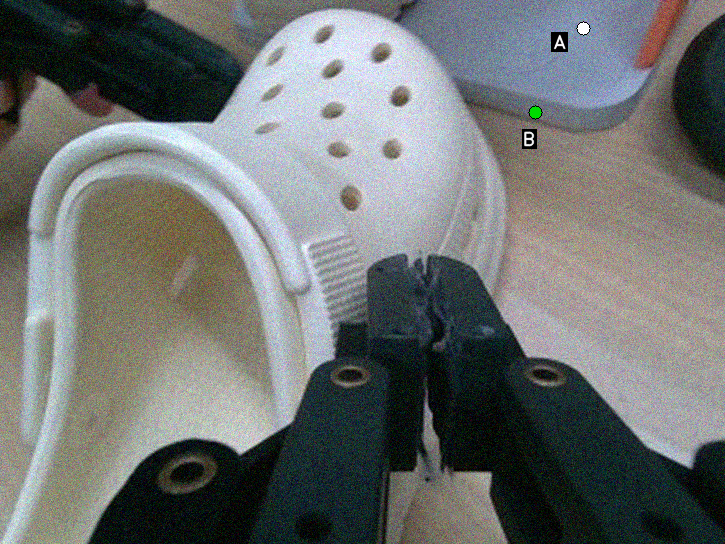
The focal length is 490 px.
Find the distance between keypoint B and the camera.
211 millimeters.
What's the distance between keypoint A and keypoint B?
52 millimeters.
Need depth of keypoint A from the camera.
223 millimeters.
